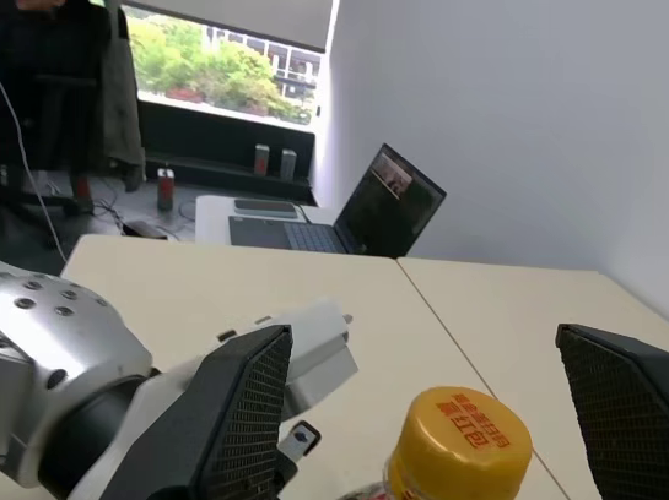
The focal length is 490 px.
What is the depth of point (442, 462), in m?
0.101
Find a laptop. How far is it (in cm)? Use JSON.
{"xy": [410, 196], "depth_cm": 86.5}
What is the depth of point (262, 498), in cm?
8.2
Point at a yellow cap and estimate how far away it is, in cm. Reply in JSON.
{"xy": [459, 462], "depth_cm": 9.9}
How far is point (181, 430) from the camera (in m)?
0.065
